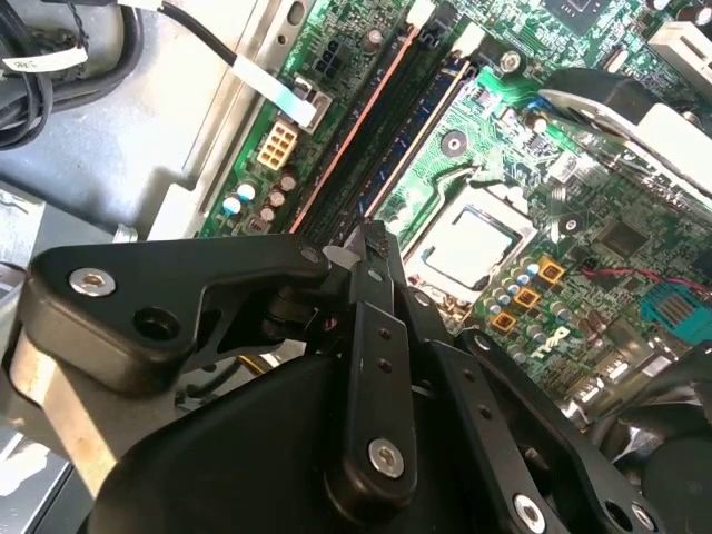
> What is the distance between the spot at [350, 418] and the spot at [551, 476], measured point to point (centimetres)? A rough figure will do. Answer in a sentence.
The Euclidean distance from the spot at [350, 418] to the spot at [551, 476] measures 5 centimeters.
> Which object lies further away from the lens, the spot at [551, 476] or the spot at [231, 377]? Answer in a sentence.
Out of the spot at [551, 476] and the spot at [231, 377], the one further from the camera is the spot at [231, 377].
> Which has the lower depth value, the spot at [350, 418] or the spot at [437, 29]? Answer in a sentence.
For the spot at [350, 418] versus the spot at [437, 29], closer to the camera is the spot at [350, 418].
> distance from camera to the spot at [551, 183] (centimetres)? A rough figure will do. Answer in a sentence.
Seen from the camera, the spot at [551, 183] lies at a depth of 21 centimeters.
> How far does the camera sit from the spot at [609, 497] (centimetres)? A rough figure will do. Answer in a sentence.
The spot at [609, 497] has a depth from the camera of 8 centimeters.
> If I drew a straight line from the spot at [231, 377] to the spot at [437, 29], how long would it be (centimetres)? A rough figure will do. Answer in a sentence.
In the real scene, the spot at [231, 377] and the spot at [437, 29] are separated by 22 centimeters, point to point.
